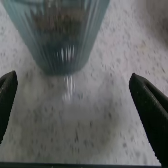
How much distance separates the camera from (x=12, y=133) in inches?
5.87

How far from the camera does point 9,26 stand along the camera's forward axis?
0.20 metres

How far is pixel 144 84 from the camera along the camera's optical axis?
11.4 centimetres

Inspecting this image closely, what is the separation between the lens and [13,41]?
0.620ft

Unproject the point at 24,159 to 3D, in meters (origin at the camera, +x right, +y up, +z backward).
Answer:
(-0.059, -0.076, -0.142)

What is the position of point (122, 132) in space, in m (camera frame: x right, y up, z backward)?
(0.038, -0.050, -0.163)

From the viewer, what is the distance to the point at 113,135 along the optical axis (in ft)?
0.53

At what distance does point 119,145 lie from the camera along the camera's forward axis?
0.16m

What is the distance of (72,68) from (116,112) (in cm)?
6.8

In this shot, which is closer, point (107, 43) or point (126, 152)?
point (126, 152)

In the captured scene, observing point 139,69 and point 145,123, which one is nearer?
point 145,123

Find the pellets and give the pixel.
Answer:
(52, 21)

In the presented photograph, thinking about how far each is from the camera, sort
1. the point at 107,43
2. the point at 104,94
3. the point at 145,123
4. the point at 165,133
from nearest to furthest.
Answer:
the point at 165,133 < the point at 145,123 < the point at 104,94 < the point at 107,43

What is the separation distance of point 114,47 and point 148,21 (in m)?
0.07

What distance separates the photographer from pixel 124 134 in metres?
0.16

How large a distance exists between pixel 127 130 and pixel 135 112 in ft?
0.07

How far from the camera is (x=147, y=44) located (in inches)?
8.11

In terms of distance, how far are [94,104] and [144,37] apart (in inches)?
4.47
